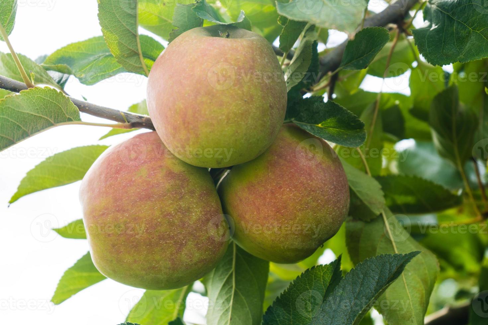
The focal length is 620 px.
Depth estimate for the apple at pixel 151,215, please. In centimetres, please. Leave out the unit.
29.4
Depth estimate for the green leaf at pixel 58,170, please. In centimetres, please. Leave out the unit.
37.4
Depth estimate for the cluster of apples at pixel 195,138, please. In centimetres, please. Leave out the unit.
28.1
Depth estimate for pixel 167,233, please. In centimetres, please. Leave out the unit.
29.5
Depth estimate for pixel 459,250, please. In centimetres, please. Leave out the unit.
50.4
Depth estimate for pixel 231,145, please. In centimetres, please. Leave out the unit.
28.3
